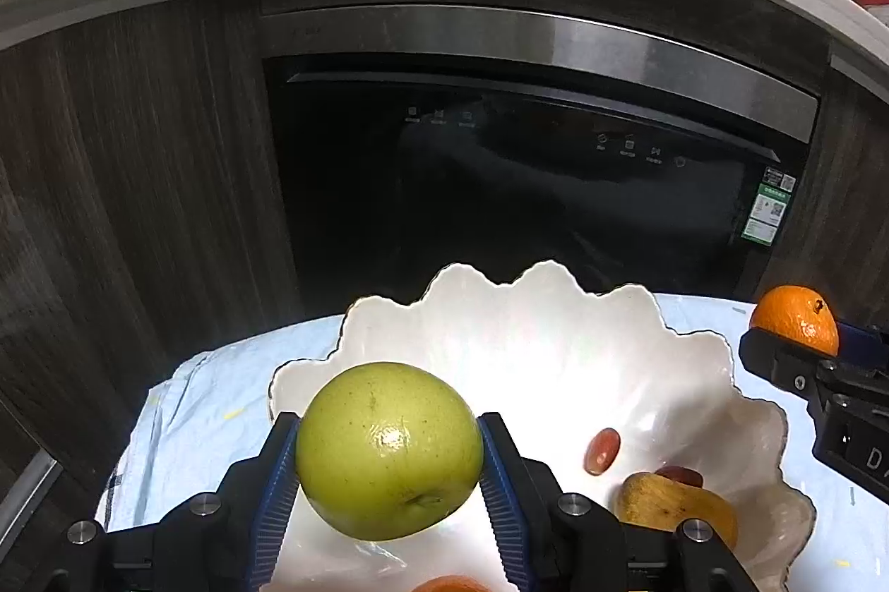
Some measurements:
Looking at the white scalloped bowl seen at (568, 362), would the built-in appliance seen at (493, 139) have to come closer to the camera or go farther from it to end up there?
Closer
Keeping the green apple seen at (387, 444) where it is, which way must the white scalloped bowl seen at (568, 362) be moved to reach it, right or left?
Left
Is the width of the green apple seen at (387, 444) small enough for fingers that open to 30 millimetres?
No
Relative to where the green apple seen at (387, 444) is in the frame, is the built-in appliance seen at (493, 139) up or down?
Up
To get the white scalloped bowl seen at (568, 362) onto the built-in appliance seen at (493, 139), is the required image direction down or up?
Up
